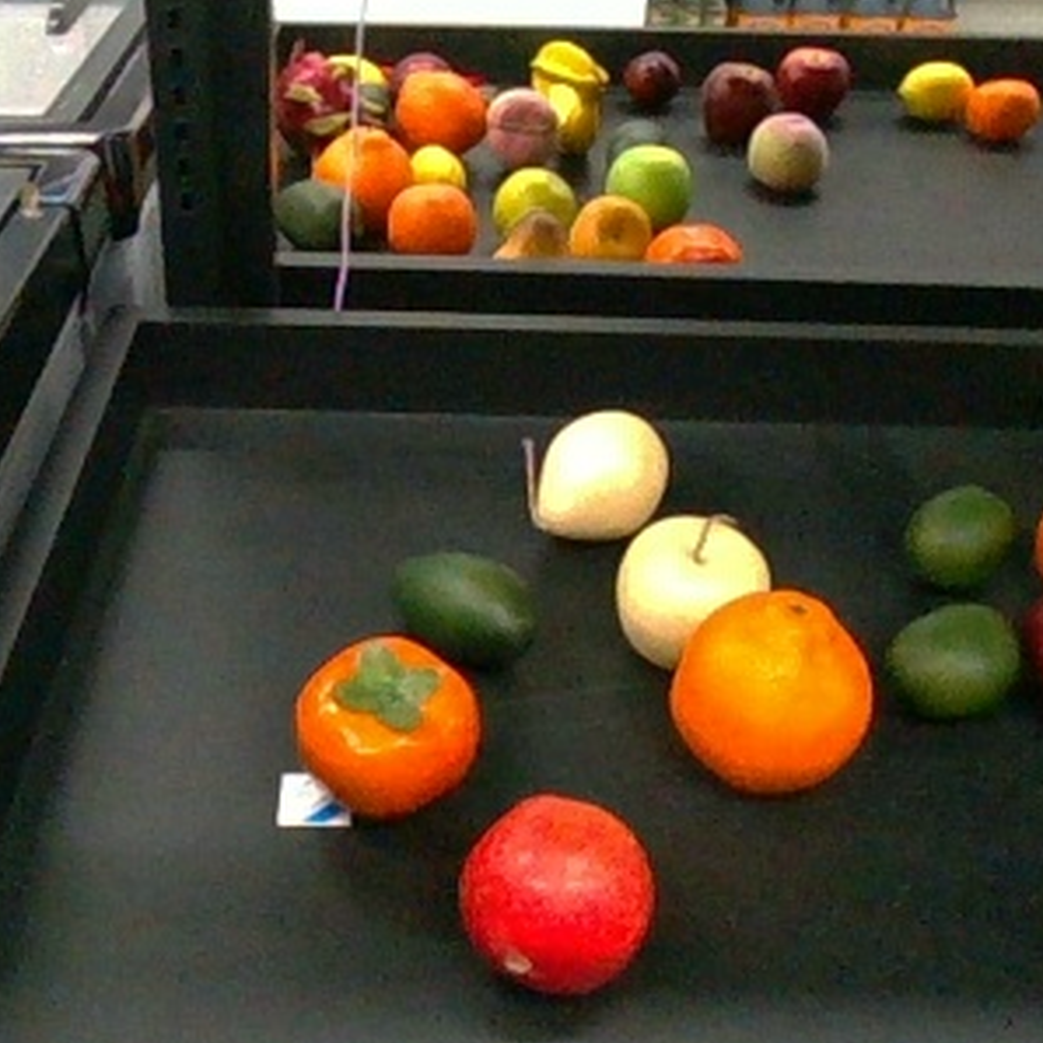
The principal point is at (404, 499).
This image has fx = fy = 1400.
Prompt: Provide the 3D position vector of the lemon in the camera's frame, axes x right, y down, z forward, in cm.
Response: (64.2, -48.4, 168.1)

